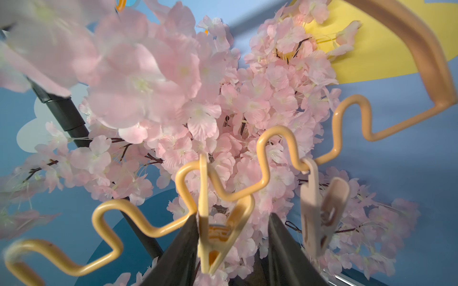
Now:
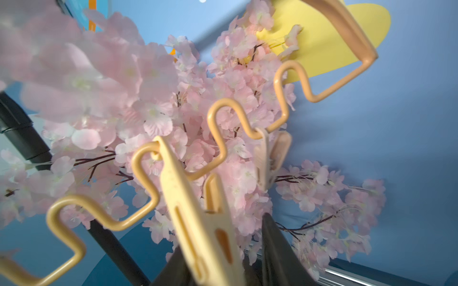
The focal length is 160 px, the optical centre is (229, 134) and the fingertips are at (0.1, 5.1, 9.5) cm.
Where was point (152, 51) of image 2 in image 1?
[208, 48]
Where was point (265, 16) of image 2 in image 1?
[319, 7]
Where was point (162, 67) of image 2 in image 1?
[213, 64]
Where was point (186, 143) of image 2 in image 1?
[217, 138]
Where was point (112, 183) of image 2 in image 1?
[141, 164]
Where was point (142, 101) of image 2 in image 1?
[192, 101]
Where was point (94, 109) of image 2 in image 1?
[152, 112]
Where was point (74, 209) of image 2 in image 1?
[108, 185]
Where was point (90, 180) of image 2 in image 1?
[122, 159]
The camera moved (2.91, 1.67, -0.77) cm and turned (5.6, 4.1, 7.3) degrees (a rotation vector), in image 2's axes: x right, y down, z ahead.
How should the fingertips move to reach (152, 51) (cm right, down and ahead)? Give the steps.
Same point in image 1: (208, 48)
Lens distortion: small
With the camera's turn undone = (208, 48) rotated by (-5.6, -4.1, -7.3) degrees = (188, 70)
Shift in x = 188 - 152 = 36 px
Pixels from centre = 188 - 229 = -41 px
Depth = (focal length × move right - pixels from centre × move ahead) / shift = (160 × 2.91 - (-41) × (-0.77)) / 36 = (465.6 - 31.57) / 36 = 434.03 / 36 = 12.1 cm
Right of the camera ≈ -5.8 cm
Down from the camera ≈ -5.8 cm
Offset = (right, down, depth) - fingertips = (-5.8, -5.8, 12.1) - (0.1, 5.1, 9.5) = (-5.9, -10.9, 2.6) cm
Between the fingers? no
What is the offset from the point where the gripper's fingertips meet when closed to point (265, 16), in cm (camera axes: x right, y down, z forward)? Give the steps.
Same point in image 1: (319, 7)
Lens distortion: small, but non-square pixels can throw off triangulation
Depth by eye ≈ 23.5 cm
Right of the camera ≈ 5.2 cm
Down from the camera ≈ -16.1 cm
Offset = (right, down, depth) - fingertips = (5.2, -16.1, 23.5) - (0.1, 5.1, 9.5) = (5.1, -21.2, 14.0) cm
Between the fingers? no
